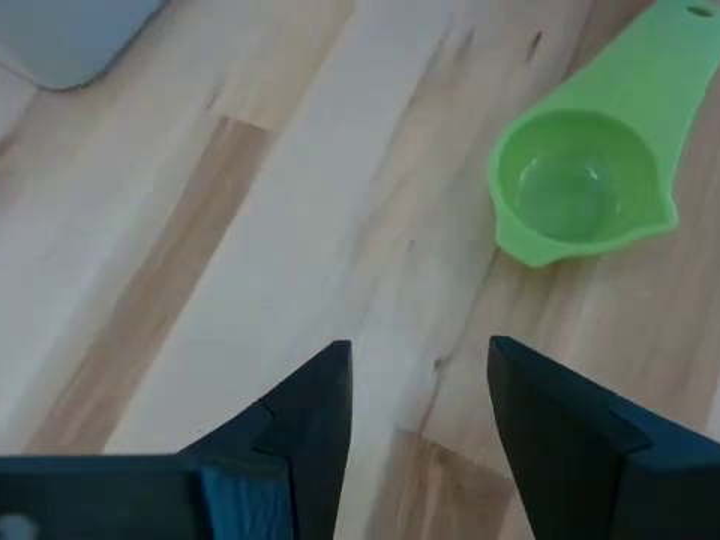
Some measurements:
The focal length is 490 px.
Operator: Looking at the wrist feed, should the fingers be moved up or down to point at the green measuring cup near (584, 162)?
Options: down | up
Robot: up
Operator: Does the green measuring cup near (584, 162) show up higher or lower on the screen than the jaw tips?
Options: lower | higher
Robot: higher
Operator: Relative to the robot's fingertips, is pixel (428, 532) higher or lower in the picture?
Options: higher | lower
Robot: lower
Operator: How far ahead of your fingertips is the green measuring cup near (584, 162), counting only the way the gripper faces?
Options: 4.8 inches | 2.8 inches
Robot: 2.8 inches
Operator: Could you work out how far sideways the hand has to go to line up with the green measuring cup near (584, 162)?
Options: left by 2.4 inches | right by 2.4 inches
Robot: right by 2.4 inches
